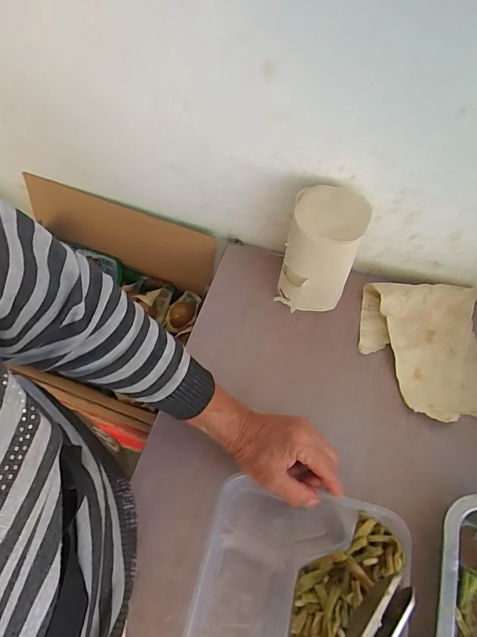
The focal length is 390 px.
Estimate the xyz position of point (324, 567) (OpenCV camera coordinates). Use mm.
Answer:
(79, 228, 358)

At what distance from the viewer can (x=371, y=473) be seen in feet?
1.413

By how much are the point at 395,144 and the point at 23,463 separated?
39.3 centimetres

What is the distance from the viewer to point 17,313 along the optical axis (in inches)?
9.60

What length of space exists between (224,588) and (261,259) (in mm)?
385

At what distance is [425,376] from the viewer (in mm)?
458

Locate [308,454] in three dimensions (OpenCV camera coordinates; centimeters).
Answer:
(6.6, 12.8, 36.6)

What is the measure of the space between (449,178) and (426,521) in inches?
13.59

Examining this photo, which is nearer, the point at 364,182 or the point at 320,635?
the point at 320,635

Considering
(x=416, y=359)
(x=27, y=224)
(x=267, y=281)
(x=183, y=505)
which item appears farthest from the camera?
(x=267, y=281)

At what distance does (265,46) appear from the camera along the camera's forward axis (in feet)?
1.051

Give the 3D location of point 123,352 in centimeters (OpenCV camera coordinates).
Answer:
(-9.5, 2.8, 32.2)

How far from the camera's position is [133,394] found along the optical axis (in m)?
0.357

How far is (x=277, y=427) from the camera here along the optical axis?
37.9 centimetres

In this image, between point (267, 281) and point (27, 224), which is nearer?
point (27, 224)

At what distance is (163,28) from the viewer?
0.308m

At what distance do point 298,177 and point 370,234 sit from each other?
0.117 metres

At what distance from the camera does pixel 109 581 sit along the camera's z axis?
0.305 metres

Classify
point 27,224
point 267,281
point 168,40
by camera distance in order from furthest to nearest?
point 267,281
point 168,40
point 27,224

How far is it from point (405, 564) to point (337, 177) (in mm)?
381

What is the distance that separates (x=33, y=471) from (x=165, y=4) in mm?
318

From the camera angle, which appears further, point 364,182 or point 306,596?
point 364,182

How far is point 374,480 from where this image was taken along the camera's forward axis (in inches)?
16.83
